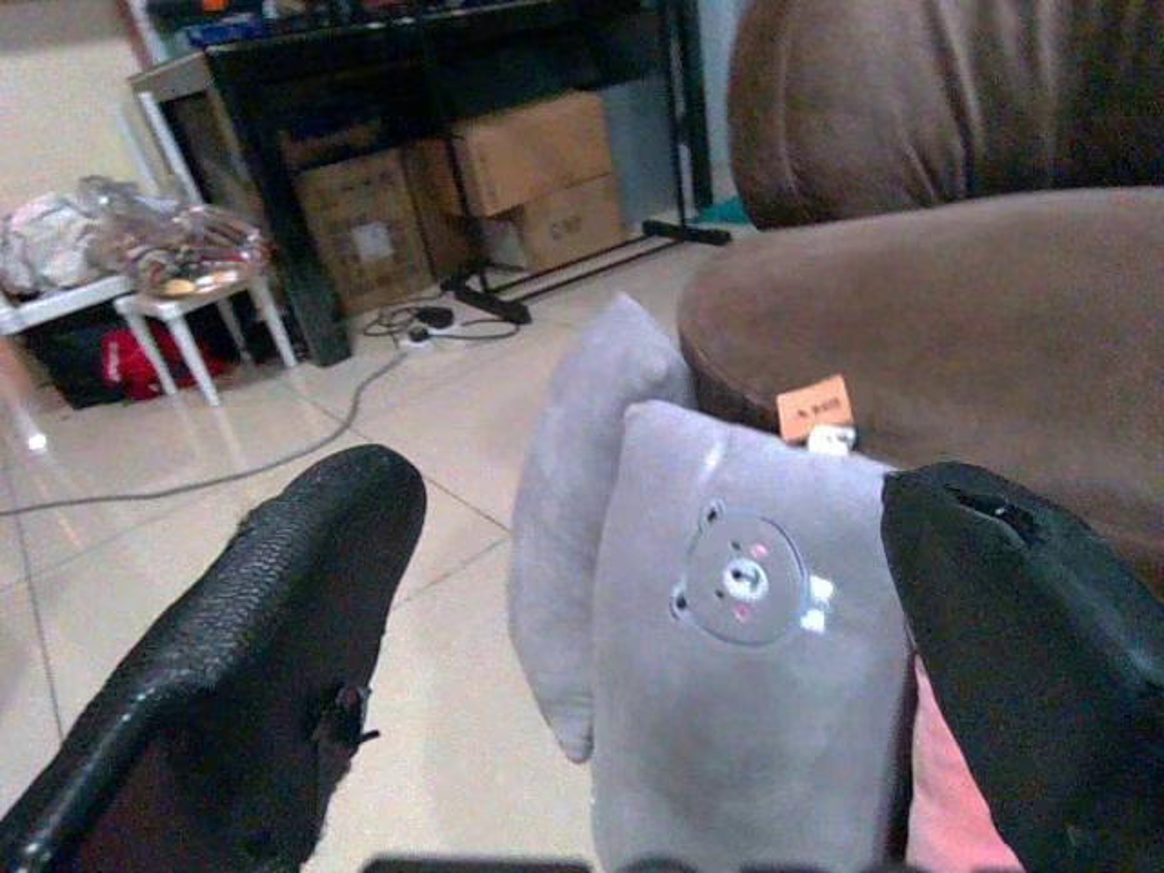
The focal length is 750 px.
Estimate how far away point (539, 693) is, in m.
0.734
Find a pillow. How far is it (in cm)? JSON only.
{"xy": [624, 362], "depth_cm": 61.3}
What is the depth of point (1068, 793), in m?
0.068
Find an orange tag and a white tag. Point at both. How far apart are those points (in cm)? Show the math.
Orange tag: at (819, 404), depth ≈ 47.5 cm
White tag: at (833, 441), depth ≈ 44.1 cm
Gap in the image plane ≈ 2.3 cm
Depth gap = 47.5 - 44.1 = 3.4 cm
Total distance = √(gap in the image plane² + depth gap²) = √(2.3² + 3.4²) = 4.1 cm
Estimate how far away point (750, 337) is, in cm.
57.1
